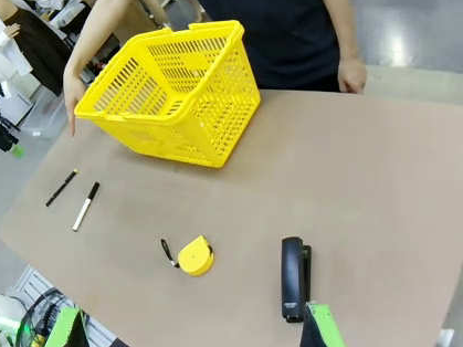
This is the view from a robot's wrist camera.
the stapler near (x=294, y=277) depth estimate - 526 mm
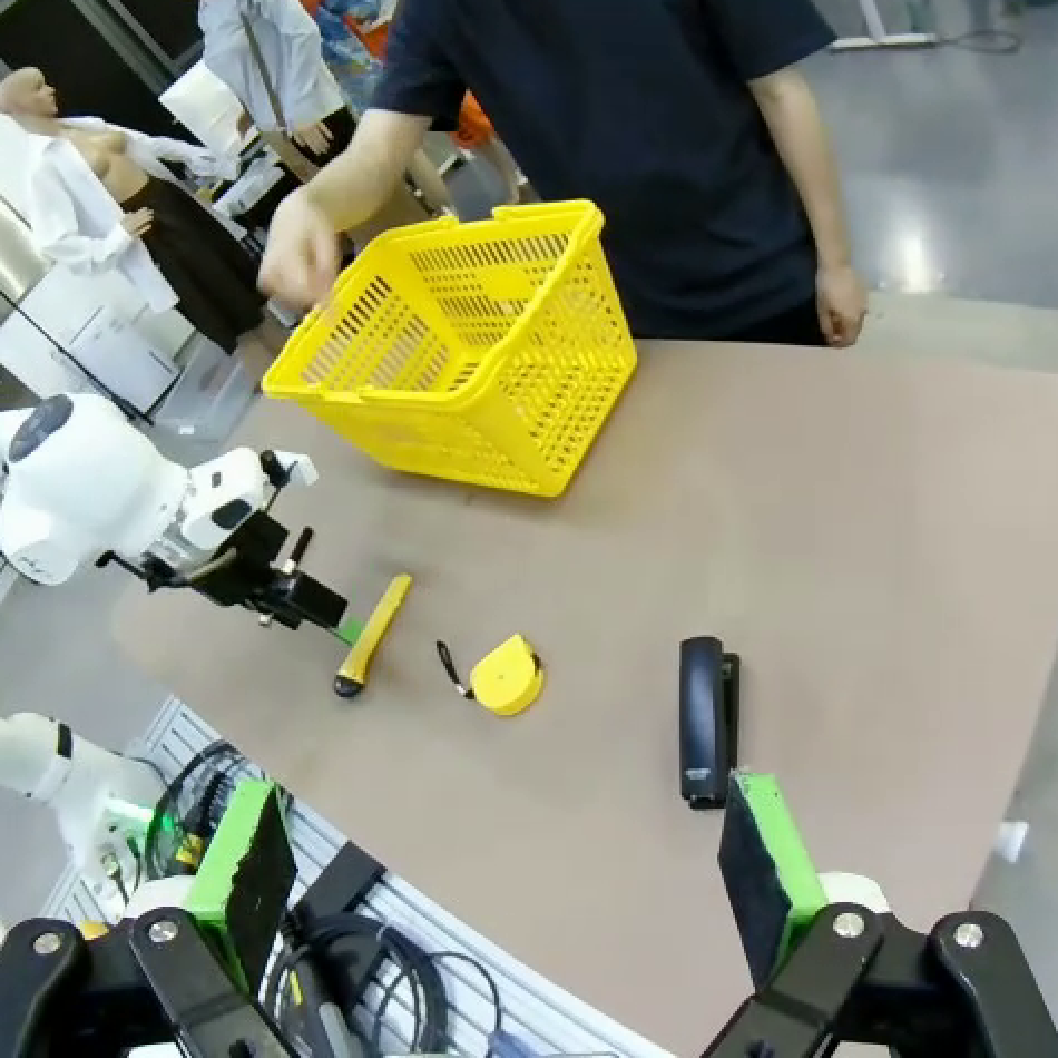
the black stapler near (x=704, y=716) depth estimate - 526 mm
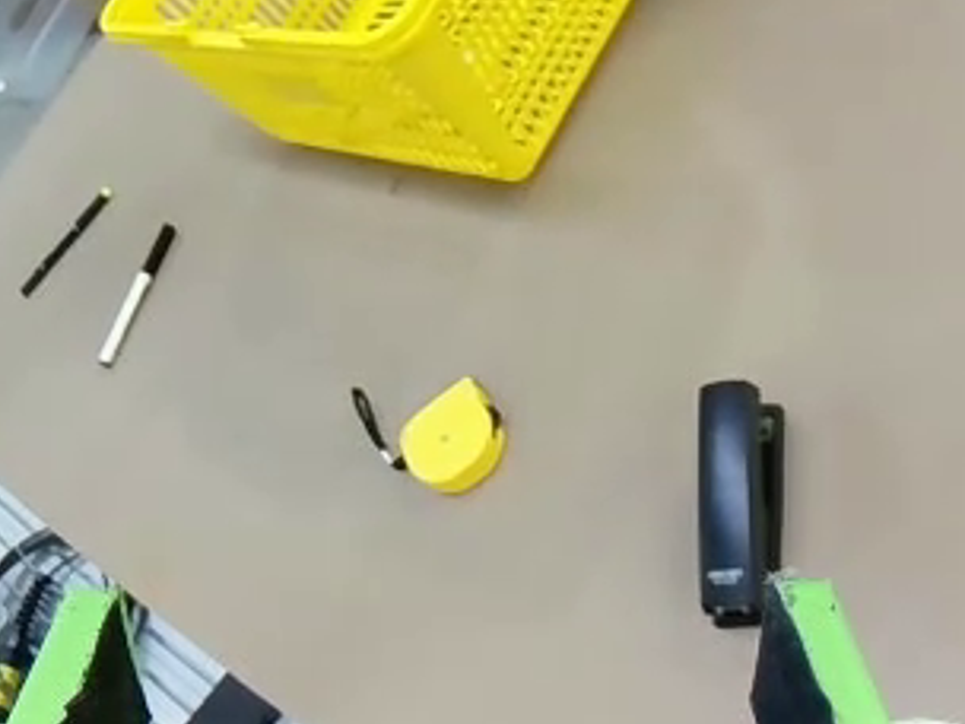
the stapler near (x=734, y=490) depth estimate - 526 mm
